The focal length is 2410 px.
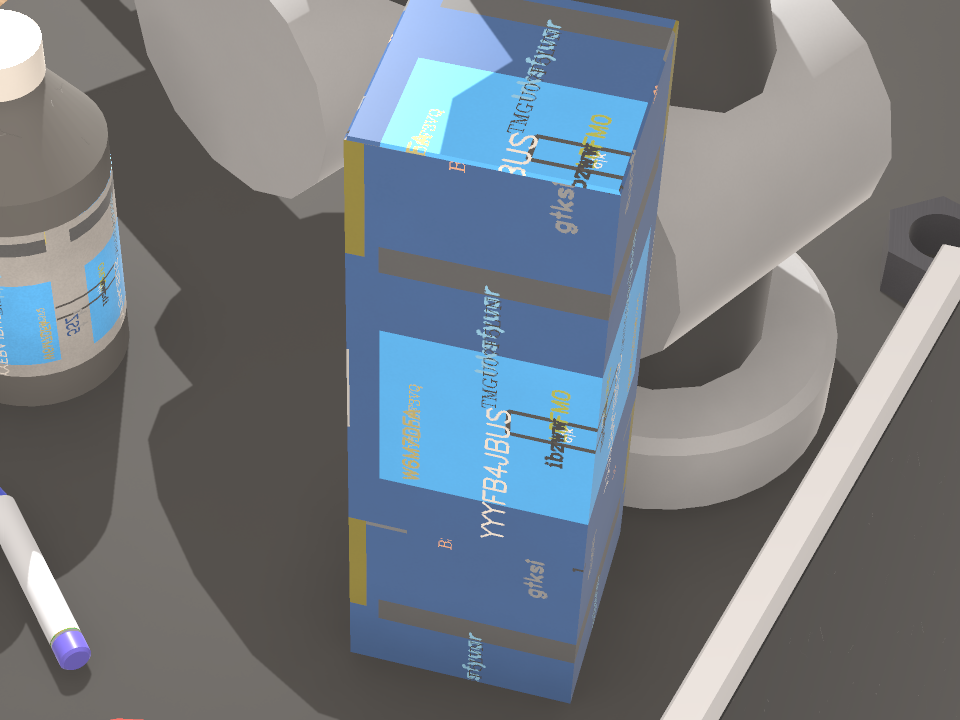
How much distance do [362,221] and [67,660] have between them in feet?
0.670

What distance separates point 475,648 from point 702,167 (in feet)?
0.536

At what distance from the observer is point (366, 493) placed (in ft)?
2.307

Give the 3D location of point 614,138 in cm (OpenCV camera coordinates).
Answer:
(3.4, -5.6, 60.8)

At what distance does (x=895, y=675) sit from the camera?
62.3 cm

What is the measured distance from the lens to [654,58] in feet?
2.066

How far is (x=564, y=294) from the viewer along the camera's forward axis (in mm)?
624

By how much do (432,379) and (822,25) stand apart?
0.186 m

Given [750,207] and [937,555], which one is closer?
[937,555]

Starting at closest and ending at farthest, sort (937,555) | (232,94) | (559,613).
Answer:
(937,555) < (559,613) < (232,94)

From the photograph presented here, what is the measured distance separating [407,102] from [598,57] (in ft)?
0.175

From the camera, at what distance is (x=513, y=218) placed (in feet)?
1.999

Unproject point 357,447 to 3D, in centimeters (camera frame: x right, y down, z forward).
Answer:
(-3.5, 2.5, 68.9)

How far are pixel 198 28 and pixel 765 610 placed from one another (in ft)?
1.114

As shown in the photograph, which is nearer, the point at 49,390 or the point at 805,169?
the point at 805,169

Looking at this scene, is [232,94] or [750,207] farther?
[232,94]

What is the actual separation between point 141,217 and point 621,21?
30.7cm

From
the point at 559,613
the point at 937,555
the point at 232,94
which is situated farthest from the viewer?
the point at 232,94

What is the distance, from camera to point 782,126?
0.734m

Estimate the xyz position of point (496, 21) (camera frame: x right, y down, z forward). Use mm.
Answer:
(4, -90, 638)

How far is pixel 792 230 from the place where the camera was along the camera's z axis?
29.49 inches

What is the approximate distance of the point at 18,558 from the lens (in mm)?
772

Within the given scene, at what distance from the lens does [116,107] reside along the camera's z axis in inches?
36.96
